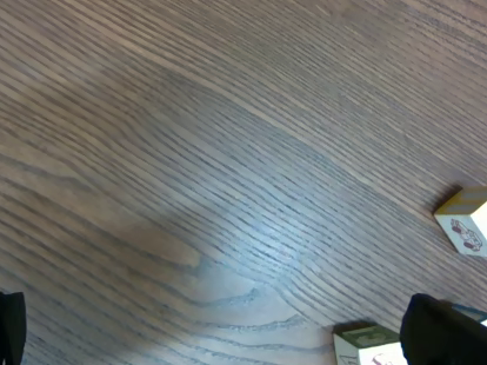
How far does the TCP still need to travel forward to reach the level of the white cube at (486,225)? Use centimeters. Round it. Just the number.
11

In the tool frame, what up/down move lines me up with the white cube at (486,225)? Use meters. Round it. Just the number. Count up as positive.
-0.04

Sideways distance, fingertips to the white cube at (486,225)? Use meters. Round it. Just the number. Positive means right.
0.16

